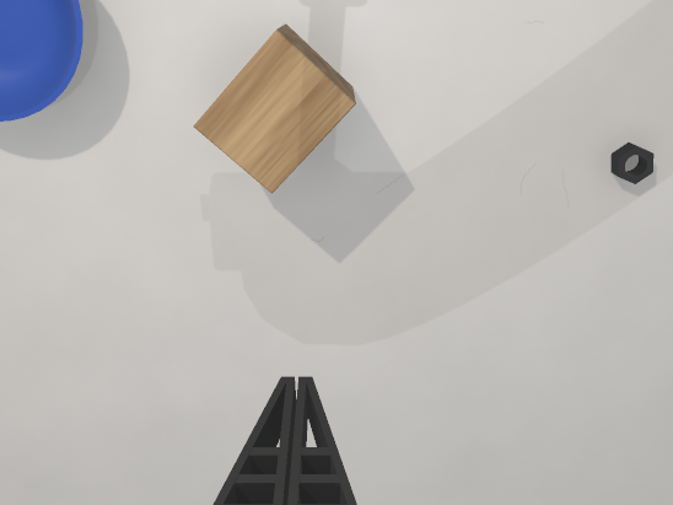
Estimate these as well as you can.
The left-right offset of the nut near (641, 166) with respect to the end effector is 18 centimetres right.
The left-right offset of the bowl near (7, 20) with respect to the end effector is 16 centimetres left.
The left-right offset of the block near (278, 108) with respect to the end effector is 2 centimetres left.
